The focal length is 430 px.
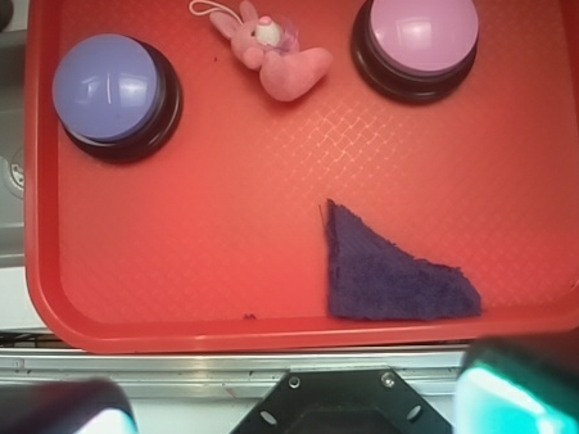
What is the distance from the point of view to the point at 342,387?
269mm

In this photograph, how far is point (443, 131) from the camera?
0.297 m

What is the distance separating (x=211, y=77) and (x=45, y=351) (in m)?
0.225

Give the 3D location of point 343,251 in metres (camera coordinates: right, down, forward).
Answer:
(0.036, 0.022, 0.280)

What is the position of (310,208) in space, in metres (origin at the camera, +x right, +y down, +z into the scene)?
(0.014, -0.006, 0.292)

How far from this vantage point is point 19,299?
29.6 cm

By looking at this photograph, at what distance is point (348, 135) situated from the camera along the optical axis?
297 mm

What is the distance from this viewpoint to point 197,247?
29.0 cm

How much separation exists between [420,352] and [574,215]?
5.82 inches

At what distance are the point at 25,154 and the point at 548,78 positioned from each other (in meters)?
0.376

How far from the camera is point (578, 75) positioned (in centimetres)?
29.9

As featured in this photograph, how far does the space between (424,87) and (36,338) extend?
320 mm

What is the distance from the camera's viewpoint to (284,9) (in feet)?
1.017

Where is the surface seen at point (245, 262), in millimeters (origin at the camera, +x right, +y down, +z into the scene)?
(-30, 31, 288)

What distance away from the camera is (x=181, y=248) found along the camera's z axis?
0.291 metres

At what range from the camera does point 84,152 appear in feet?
0.986

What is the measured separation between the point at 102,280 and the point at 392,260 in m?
0.198
